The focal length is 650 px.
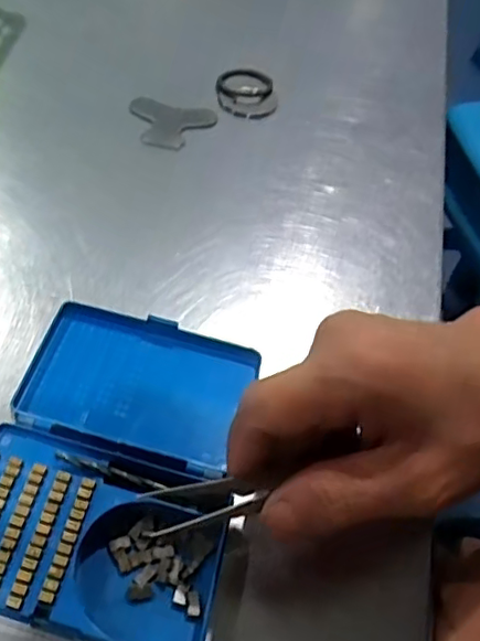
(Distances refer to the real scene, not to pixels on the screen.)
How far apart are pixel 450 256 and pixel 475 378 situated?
1.18 meters

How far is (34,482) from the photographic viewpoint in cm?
25.3

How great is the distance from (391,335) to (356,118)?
0.29m

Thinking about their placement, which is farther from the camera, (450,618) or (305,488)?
(450,618)

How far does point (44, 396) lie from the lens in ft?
0.97

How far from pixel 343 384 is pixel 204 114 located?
0.957 ft

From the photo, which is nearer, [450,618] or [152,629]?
[152,629]

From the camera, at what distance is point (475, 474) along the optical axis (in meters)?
0.22

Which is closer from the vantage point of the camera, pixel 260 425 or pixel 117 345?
pixel 260 425

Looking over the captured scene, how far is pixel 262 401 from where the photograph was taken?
22.4 cm

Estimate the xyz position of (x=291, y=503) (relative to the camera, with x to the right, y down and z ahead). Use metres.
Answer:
(0.017, 0.062, 0.228)

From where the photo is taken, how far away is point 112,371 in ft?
1.02

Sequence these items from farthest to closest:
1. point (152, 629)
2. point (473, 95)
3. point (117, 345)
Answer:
point (473, 95) > point (117, 345) > point (152, 629)

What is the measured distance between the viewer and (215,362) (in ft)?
1.06

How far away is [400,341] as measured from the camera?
222mm

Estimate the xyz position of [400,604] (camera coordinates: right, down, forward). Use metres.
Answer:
(0.078, 0.140, 0.340)

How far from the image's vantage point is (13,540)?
239 millimetres

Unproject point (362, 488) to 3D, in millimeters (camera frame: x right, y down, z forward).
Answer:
(39, 55, 221)

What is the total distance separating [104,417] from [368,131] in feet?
0.97

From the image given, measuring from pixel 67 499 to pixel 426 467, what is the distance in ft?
0.44

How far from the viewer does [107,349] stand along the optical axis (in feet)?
1.04

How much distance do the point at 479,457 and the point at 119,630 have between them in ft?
0.47

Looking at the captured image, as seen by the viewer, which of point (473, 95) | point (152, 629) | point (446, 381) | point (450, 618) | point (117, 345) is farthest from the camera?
point (473, 95)
